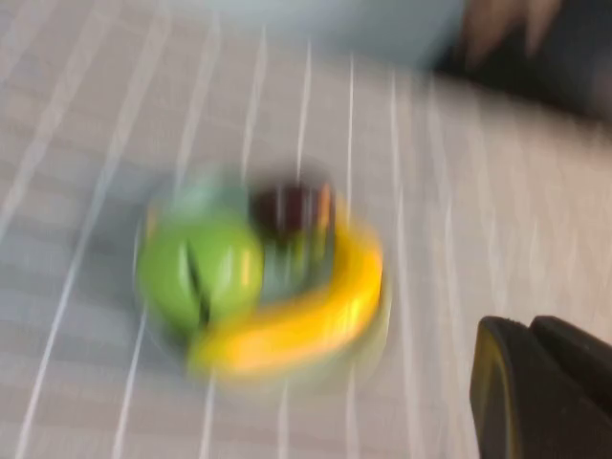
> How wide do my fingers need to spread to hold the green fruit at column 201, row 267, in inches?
Approx. 3.2 inches
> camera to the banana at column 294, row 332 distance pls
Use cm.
Approx. 34.5 centimeters
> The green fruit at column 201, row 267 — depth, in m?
Approx. 0.341 meters
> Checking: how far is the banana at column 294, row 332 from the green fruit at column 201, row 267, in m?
Approx. 0.067 meters
